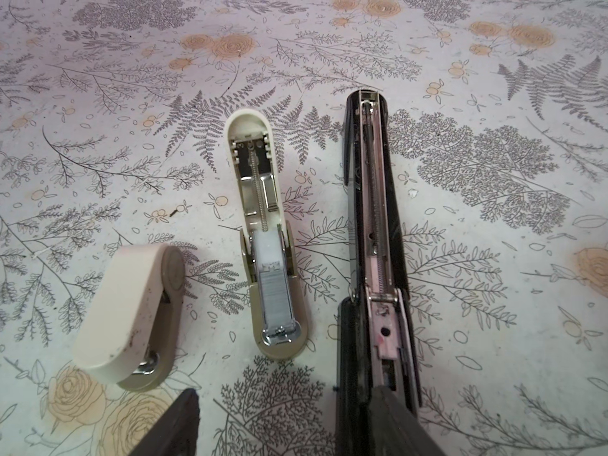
Counting pixel rows from the top of the image, which of the closed beige stapler at column 124, row 312 or the open beige stapler at column 267, row 243 has the lower row index? Return JSON.
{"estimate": "the open beige stapler"}

If the gripper moves right in the camera's view, relative to the closed beige stapler at column 124, row 312 is it heading away from it or toward it? Return JSON.
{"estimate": "away from it"}

If this camera image were flipped horizontally twice, which side of the closed beige stapler at column 124, row 312 would the open beige stapler at column 267, row 243 be on: left or right? Return JSON.
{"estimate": "right"}

If the open black stapler at column 375, row 217 were in the middle of the frame, which direction, right or left, would the camera turn to put the open beige stapler at column 267, row 243 there instead? Return JSON.
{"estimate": "left"}

